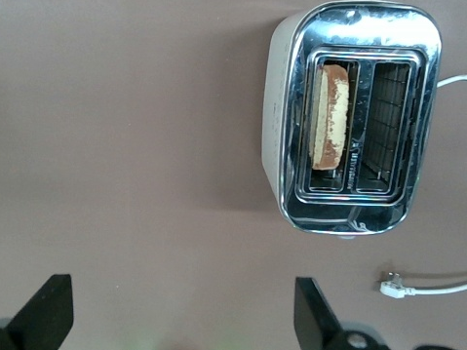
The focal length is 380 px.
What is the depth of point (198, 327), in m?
0.68
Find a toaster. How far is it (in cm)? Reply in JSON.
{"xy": [283, 121], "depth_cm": 40.0}
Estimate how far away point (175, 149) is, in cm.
58.7
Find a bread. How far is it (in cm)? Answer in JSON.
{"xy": [330, 113], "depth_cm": 34.5}
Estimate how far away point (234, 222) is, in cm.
61.9
